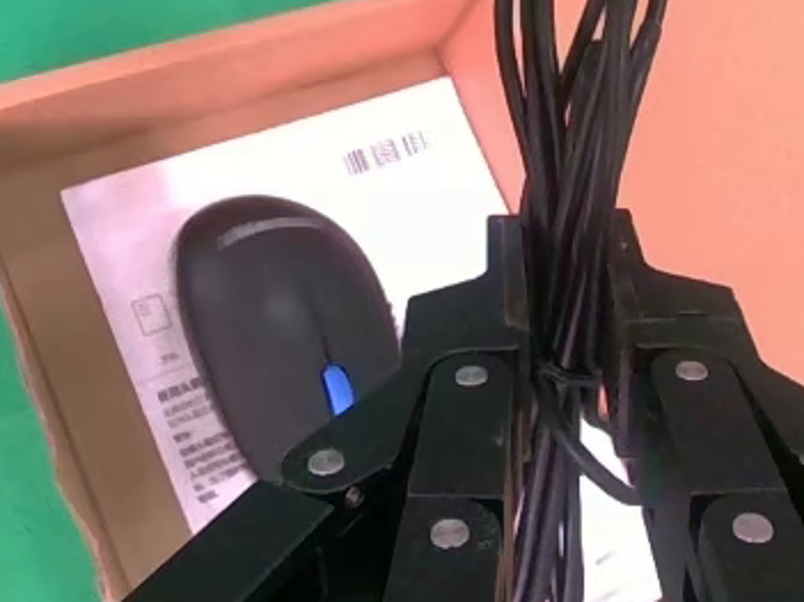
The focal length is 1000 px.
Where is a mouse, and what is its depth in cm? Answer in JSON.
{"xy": [280, 294], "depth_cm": 32.5}
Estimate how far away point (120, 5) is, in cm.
37.0
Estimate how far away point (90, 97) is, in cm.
30.4
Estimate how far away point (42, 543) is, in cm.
30.8
